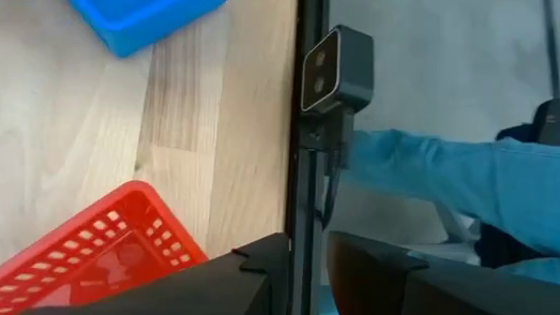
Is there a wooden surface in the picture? Yes, there is a light wooden surface on the left side.
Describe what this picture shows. A wooden tabletop holds a red basket and a blue container, with a dark rail and a small boxy device along its edge, a blue-sleeved arm to the right, and dark gripper fingers at the bottom.
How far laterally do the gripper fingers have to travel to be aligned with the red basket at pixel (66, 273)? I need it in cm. Left 11.5 centimeters.
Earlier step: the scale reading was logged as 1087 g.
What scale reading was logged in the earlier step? The logged scale reading was 1087 g.
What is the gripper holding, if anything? The gripper does not appear to be holding anything.
